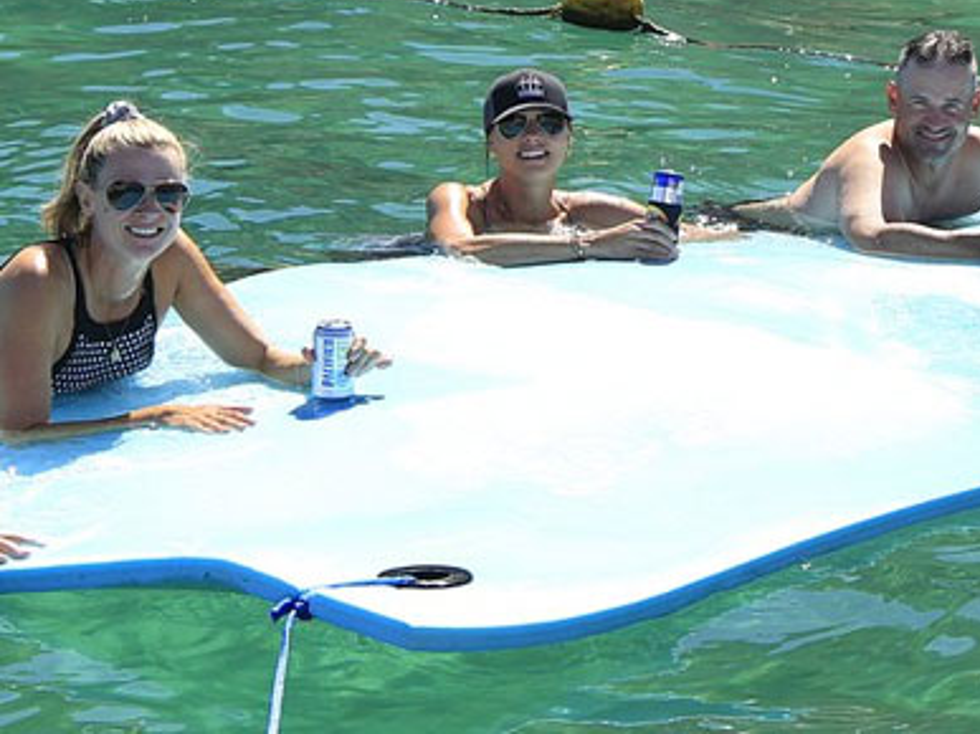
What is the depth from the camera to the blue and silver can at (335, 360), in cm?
1401.6
